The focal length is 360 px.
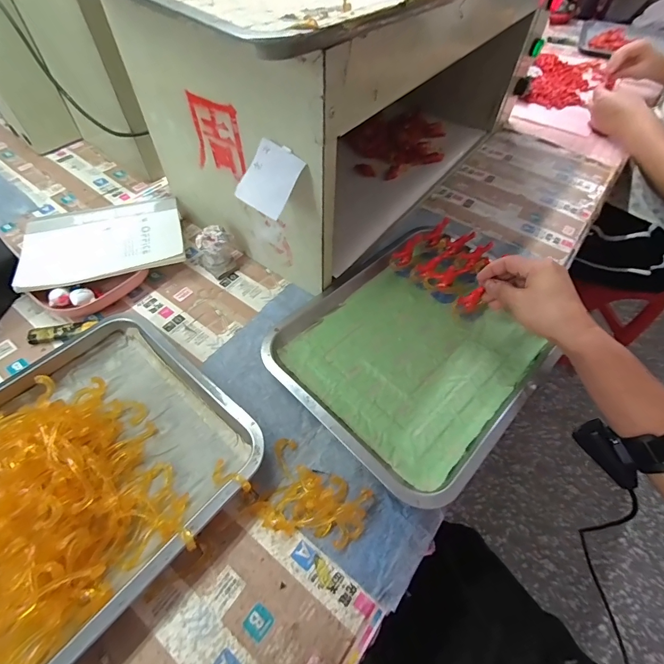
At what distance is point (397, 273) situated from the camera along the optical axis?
51.7 cm

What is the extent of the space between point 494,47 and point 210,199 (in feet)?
1.86

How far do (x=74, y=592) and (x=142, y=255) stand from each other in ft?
1.18

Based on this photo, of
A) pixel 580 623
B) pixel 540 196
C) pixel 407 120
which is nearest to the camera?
pixel 540 196

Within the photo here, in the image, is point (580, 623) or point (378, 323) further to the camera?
point (580, 623)

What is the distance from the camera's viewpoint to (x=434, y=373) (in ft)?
1.40

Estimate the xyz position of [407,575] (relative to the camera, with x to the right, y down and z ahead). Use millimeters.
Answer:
(66, 210, 315)

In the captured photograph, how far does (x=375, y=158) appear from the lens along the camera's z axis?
647 mm

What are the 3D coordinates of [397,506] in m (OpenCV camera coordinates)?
(0.061, 0.164, 0.342)

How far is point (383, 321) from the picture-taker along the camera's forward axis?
0.47 metres

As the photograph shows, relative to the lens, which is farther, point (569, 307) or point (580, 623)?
point (580, 623)

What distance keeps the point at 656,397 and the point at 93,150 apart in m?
0.89

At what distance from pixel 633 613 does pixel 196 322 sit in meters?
1.18

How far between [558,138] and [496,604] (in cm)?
80.6

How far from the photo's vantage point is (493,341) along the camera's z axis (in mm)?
456

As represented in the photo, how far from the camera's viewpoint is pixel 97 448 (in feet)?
1.11

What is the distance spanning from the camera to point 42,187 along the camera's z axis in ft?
1.95

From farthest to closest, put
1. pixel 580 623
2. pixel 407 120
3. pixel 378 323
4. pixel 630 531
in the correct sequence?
pixel 630 531 → pixel 580 623 → pixel 407 120 → pixel 378 323

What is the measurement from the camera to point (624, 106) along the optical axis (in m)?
0.67

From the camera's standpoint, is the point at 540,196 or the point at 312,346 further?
the point at 540,196

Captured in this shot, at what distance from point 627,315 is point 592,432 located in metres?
1.18

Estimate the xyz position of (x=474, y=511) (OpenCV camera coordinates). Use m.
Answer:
(0.384, 0.482, 0.977)

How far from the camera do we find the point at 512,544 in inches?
36.70
